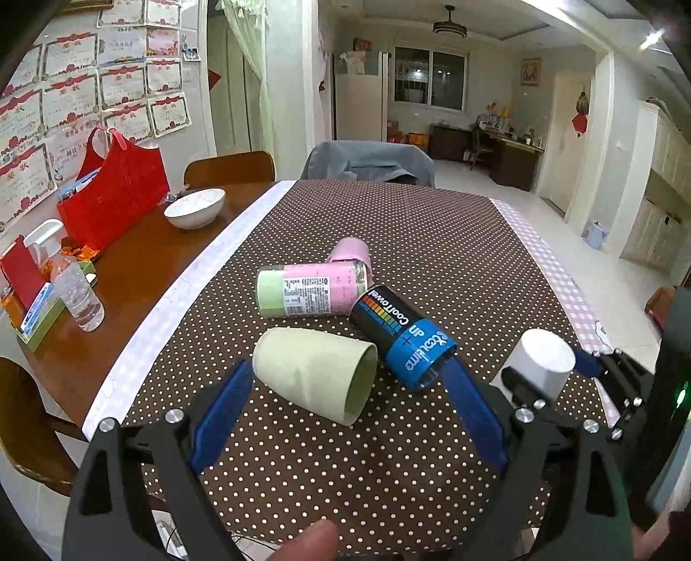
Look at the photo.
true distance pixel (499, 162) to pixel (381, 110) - 1.94 m.
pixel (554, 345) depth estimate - 0.15 m.
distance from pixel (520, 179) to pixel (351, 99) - 2.83 m.
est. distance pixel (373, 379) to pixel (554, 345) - 0.18 m.
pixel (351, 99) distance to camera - 3.24 m.
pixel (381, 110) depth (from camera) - 3.34 m.
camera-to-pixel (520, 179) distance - 3.20 m.
